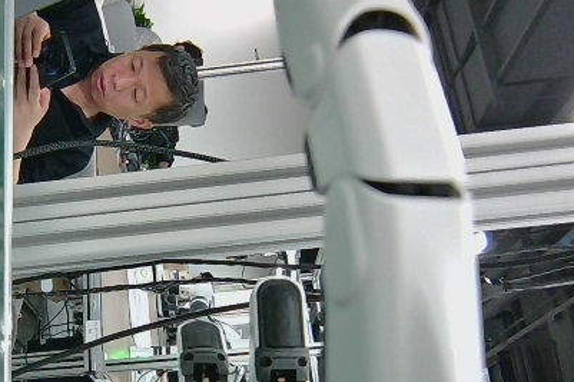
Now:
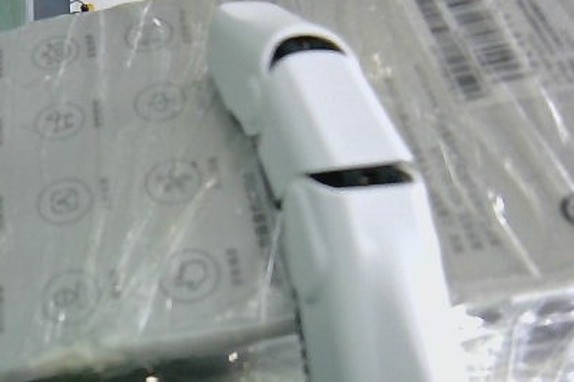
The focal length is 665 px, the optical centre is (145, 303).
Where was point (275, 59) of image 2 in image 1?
moved
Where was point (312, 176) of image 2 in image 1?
moved
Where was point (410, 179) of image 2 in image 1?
moved
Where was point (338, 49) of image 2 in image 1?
moved
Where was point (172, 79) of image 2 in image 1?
out of view
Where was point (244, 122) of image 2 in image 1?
moved
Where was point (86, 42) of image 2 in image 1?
out of view
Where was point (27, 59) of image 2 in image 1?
out of view
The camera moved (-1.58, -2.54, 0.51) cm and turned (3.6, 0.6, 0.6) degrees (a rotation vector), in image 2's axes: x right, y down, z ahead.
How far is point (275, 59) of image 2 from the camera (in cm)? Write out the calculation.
Match in image 1: it moved, so can't triangulate
Estimated depth: about 9.4 cm
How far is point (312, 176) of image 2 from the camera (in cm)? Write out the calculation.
Match in image 1: it moved, so can't triangulate
Estimated depth: about 8.5 cm
